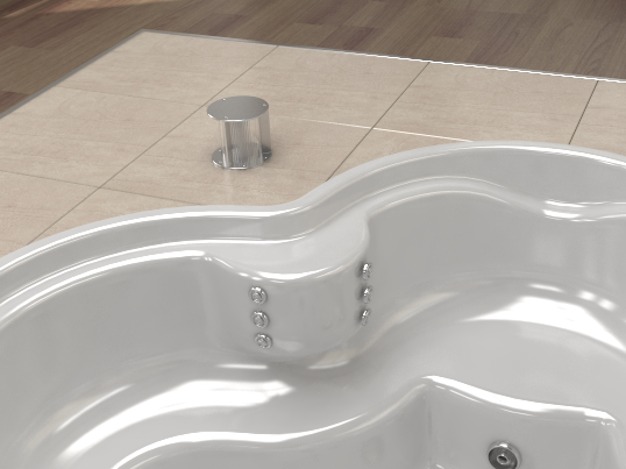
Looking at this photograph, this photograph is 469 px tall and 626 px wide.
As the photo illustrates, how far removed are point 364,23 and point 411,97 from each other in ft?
2.10

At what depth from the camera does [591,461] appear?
2306 mm

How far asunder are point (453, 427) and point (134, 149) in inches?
41.0

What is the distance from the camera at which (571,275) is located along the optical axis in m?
2.54

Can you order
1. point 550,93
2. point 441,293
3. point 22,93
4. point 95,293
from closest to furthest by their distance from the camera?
point 95,293
point 441,293
point 550,93
point 22,93

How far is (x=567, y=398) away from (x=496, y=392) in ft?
0.51

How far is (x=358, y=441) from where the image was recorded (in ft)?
7.55

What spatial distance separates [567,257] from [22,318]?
1.28 metres

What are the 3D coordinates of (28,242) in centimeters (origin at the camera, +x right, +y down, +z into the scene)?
(-61, 2, 225)

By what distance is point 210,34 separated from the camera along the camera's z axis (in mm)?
3354

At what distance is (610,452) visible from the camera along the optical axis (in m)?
2.22

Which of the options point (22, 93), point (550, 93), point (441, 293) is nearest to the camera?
point (441, 293)

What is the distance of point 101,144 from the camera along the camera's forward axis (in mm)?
2659

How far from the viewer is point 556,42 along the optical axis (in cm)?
314

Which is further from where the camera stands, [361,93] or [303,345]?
[361,93]

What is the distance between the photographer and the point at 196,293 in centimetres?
232

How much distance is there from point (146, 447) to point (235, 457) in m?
0.19

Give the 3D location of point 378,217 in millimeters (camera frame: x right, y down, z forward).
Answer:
(154, -41, 2409)

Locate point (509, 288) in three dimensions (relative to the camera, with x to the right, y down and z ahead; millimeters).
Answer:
(493, 134, 2596)

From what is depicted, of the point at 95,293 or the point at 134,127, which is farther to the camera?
the point at 134,127

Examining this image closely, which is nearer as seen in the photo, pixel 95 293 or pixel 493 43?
pixel 95 293

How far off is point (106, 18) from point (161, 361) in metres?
1.60

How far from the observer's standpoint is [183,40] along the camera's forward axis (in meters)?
3.32
